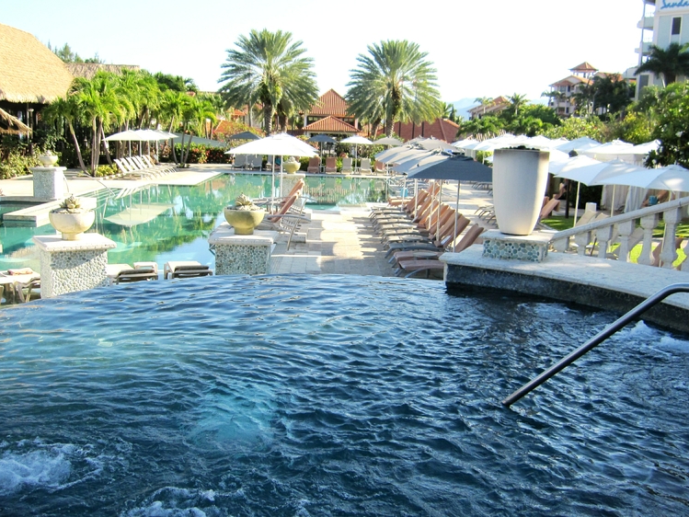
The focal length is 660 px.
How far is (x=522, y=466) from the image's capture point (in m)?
4.20

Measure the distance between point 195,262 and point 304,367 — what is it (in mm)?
4986

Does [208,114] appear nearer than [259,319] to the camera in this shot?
No

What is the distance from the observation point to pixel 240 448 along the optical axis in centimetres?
438

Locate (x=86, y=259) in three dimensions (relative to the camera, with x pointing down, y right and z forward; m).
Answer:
(0.02, -3.30, 8.49)

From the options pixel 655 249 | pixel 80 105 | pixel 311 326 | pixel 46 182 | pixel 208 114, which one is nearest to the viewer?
pixel 311 326

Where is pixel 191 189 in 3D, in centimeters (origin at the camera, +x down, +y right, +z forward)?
(-282, -629, 2732)

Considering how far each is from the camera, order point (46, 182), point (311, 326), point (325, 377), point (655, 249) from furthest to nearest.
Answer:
point (46, 182) → point (655, 249) → point (311, 326) → point (325, 377)

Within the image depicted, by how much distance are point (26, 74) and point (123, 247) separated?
2304cm

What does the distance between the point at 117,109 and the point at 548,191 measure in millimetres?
19420

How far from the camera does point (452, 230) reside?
12.8m

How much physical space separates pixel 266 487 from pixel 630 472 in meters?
2.27

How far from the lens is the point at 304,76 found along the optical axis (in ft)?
162

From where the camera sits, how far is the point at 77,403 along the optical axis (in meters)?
4.95

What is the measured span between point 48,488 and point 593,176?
44.1ft

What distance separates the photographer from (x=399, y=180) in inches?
1255

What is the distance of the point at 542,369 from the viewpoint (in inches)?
228

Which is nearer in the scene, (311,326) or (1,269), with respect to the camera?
(311,326)

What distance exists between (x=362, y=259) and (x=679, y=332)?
21.1 ft

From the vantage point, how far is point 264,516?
11.8ft

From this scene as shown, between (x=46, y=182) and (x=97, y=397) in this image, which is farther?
(x=46, y=182)

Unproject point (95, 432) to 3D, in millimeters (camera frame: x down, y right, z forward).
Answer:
(1180, -1687, 4489)

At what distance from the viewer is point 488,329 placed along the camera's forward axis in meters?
6.95
